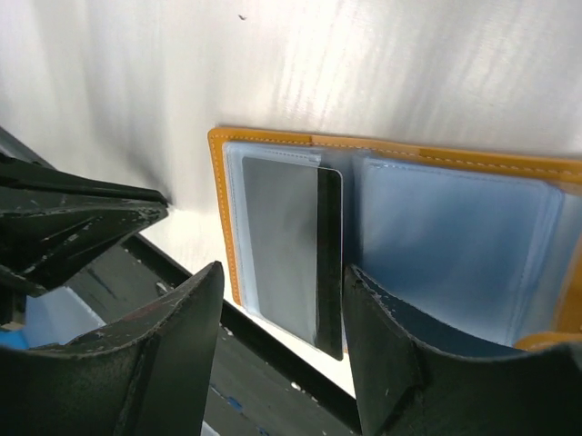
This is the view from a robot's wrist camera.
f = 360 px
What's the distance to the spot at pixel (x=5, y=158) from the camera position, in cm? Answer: 17.5
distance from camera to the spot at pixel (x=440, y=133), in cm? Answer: 11.7
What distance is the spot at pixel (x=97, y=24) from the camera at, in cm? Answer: 20.0
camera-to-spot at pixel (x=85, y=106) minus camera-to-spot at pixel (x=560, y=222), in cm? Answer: 13.5
